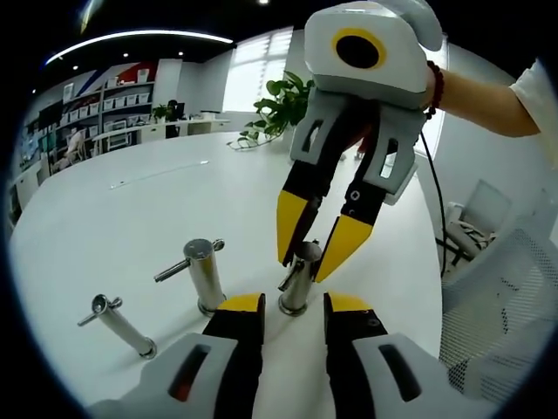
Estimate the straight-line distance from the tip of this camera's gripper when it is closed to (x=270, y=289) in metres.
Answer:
0.048

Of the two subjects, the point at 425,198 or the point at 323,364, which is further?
the point at 425,198

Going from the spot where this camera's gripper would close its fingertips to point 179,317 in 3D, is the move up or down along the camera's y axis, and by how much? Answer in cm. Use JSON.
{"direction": "down", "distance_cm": 2.5}

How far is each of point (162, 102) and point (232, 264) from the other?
17.514 feet

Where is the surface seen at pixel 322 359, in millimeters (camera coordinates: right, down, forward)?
(22, 108, 103)

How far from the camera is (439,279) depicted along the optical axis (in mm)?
186

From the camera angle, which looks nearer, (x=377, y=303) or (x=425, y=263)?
(x=377, y=303)

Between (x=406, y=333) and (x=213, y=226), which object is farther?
(x=213, y=226)

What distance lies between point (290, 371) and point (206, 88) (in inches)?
211.63

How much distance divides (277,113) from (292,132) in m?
0.100

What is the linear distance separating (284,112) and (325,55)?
25.55 inches

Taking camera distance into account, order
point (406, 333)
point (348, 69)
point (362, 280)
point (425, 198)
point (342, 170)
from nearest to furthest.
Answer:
point (348, 69) → point (406, 333) → point (362, 280) → point (342, 170) → point (425, 198)

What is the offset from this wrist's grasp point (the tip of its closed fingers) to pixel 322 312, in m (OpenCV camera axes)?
(0.023, 0.028, 0.026)

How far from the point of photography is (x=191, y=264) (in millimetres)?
94

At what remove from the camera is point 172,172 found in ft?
1.186

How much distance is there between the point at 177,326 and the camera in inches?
3.99

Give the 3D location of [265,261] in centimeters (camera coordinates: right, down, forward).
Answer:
(-2.7, 5.1, 18.7)

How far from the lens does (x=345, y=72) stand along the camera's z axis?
0.082m

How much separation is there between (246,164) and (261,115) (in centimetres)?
30.9

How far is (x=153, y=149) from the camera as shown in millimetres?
555

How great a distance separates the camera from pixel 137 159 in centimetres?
43.4

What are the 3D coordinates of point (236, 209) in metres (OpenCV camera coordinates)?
(-0.082, -0.004, 0.266)

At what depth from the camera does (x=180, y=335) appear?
96 millimetres

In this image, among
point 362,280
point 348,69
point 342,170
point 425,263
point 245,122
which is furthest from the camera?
point 245,122

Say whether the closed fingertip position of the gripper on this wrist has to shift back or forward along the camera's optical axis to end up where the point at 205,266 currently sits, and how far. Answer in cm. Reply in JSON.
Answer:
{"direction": "back", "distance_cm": 1.9}

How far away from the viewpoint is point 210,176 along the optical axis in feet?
1.199

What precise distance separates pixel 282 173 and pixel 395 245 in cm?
31.4
